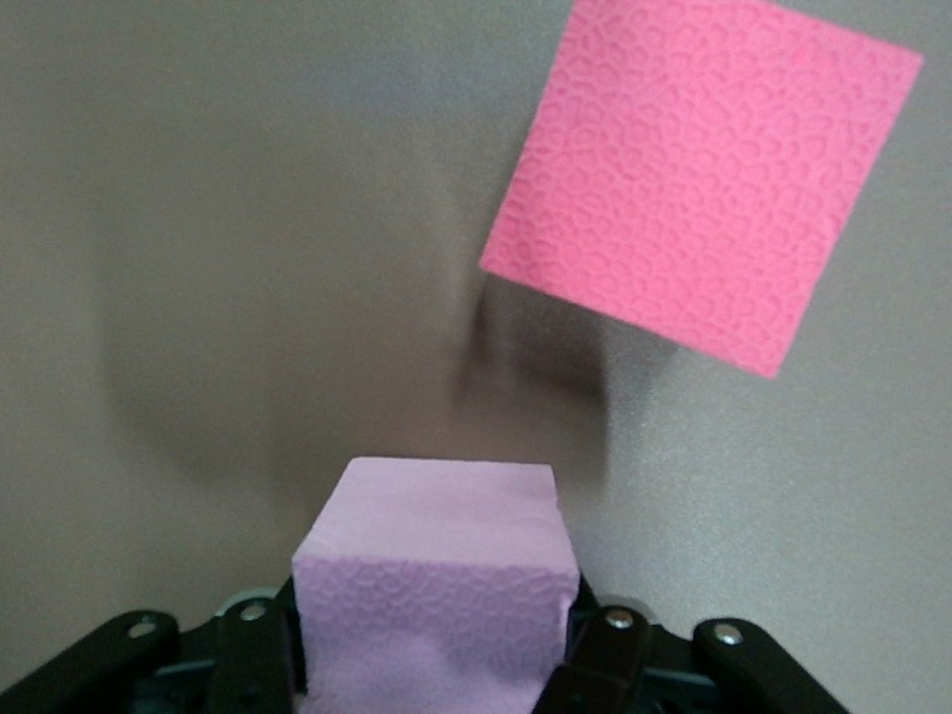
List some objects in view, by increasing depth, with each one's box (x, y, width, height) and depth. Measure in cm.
pink foam block: [480, 0, 442, 376]; 10.2 cm
pink foam block: [293, 458, 286, 256]; 11.4 cm

